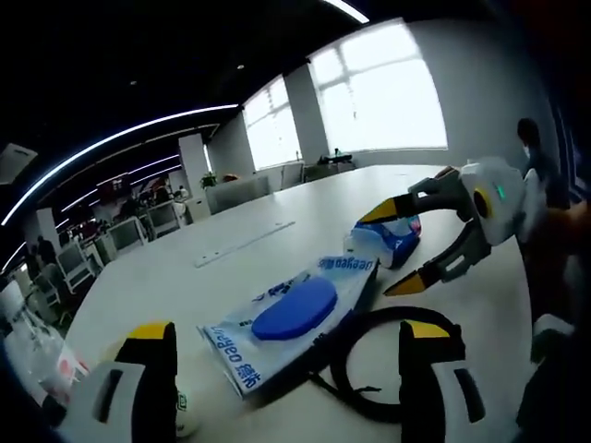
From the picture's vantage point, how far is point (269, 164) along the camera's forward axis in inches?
165.05

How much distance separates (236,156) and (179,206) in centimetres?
282.1

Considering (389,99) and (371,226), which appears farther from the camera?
(389,99)

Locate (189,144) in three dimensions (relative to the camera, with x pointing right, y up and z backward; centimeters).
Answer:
(-296.1, 256.7, -462.1)

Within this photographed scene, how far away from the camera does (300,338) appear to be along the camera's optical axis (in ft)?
0.56

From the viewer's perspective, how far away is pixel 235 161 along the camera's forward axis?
5067 millimetres

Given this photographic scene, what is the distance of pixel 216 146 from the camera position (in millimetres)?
5285

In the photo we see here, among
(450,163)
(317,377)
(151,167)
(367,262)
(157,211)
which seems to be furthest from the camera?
(151,167)

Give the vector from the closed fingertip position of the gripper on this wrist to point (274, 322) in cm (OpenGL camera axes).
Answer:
(-1.7, -4.5, -7.1)

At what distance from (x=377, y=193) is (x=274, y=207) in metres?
0.42

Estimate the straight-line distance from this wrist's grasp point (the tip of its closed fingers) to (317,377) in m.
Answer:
0.08

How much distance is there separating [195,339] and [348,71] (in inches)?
122.10

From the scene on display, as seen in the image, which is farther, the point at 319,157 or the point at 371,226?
the point at 319,157

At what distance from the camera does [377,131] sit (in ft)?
6.86

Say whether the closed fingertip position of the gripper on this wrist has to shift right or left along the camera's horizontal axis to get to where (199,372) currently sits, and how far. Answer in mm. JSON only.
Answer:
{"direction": "left", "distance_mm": 100}

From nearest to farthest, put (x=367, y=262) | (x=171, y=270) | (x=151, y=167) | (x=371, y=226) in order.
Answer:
(x=367, y=262) → (x=371, y=226) → (x=171, y=270) → (x=151, y=167)

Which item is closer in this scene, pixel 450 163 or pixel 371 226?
pixel 371 226

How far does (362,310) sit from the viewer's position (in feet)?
0.68

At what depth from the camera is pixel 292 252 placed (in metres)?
0.39

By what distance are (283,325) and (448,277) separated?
18.4cm

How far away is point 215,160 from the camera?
540.8 centimetres

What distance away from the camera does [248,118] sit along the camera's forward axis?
164.63 inches

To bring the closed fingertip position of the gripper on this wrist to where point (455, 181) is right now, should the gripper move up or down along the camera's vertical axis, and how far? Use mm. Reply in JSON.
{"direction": "up", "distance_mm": 105}

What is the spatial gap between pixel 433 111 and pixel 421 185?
7.254ft

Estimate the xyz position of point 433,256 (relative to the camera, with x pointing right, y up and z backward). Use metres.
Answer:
(0.230, -0.036, -0.259)

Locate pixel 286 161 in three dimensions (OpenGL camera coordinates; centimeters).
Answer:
(-12.7, 143.3, -371.4)

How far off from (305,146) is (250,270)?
319.6cm
